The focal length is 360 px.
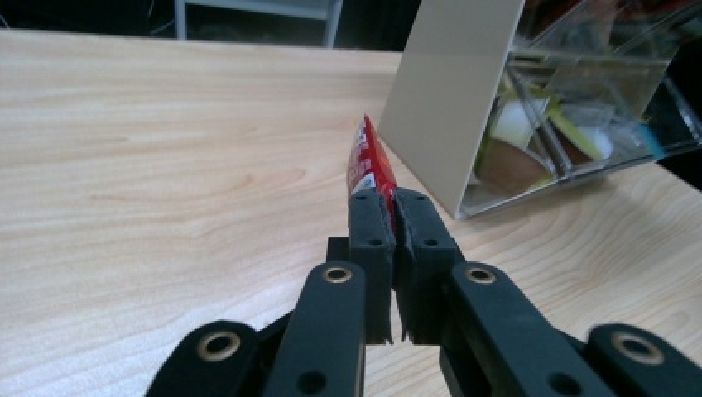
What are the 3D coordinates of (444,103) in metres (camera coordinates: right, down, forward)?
(0.074, -0.074, 0.279)

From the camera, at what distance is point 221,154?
0.274 m

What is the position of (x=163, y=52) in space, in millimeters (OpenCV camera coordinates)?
(-191, -150, 366)

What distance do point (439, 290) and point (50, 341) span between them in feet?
0.575

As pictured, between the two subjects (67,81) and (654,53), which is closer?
(67,81)

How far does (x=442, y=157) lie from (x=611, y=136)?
0.142 metres

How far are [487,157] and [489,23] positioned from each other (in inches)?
3.64

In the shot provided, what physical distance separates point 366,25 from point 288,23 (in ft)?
1.585

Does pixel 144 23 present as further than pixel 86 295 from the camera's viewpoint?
Yes

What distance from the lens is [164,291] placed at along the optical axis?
185mm

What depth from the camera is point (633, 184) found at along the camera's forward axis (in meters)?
0.430

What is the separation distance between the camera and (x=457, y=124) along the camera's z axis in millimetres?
272

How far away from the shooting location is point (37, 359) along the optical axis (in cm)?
14.9

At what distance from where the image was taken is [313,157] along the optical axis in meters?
0.302

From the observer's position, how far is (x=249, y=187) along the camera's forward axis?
0.839 feet

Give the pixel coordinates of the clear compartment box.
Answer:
(578, 100)

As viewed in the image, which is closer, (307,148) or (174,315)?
(174,315)

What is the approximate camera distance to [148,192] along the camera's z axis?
0.229m

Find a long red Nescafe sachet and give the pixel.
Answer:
(370, 166)
